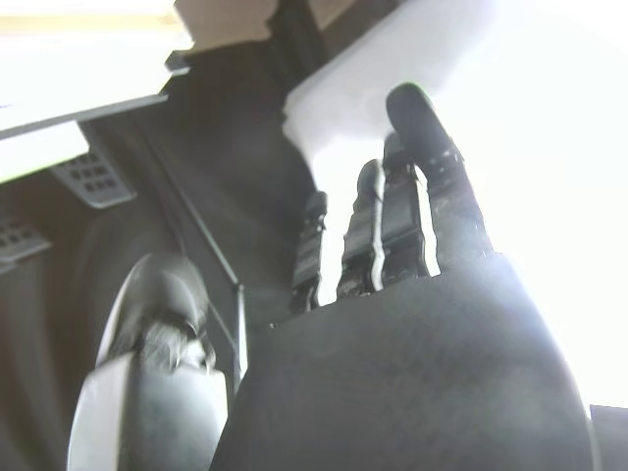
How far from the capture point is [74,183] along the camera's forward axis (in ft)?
1.22

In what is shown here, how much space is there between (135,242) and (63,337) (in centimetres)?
26.9

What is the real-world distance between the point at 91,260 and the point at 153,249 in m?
0.14

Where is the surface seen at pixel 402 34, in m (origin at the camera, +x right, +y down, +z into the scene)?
(0.111, -0.360, 0.536)

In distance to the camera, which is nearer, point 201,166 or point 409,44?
point 409,44

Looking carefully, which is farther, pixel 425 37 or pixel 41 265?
pixel 41 265

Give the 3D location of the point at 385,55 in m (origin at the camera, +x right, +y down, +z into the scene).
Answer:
(0.087, -0.345, 0.570)

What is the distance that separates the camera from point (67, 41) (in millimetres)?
137

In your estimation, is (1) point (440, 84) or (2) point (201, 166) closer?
(1) point (440, 84)

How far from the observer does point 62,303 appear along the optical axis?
74.3 cm

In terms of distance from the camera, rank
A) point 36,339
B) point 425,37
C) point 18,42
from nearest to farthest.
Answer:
point 18,42, point 425,37, point 36,339

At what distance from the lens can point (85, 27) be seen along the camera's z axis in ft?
0.47

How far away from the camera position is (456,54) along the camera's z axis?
51.2 centimetres

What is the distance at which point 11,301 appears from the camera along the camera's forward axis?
70.1cm

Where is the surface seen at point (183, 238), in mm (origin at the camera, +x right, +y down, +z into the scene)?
(-387, -29, 824)

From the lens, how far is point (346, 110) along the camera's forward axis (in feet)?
2.19

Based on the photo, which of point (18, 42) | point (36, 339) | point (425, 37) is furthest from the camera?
point (36, 339)

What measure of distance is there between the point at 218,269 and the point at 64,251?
0.34 meters

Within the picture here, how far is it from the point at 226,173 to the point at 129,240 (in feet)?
0.97

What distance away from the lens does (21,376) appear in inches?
27.85

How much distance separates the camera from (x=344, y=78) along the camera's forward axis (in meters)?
0.63

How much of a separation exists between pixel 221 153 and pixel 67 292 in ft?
1.65

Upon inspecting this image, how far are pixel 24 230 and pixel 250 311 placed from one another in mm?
531
